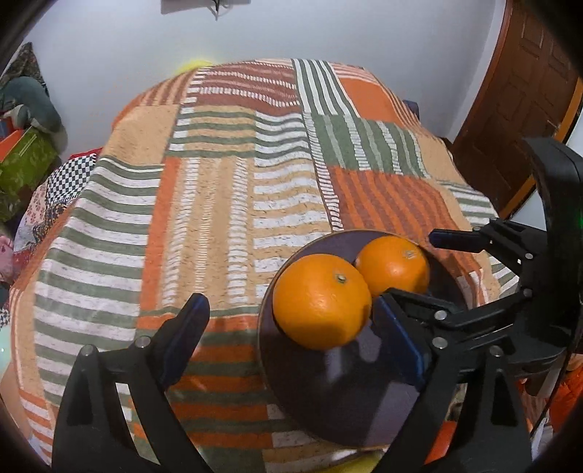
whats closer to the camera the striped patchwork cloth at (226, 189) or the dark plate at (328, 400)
The dark plate.
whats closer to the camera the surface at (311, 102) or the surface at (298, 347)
The surface at (298, 347).
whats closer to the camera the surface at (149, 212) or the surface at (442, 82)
The surface at (149, 212).
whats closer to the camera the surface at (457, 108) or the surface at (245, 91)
The surface at (245, 91).
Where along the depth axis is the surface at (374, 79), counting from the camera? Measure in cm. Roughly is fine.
46 centimeters.
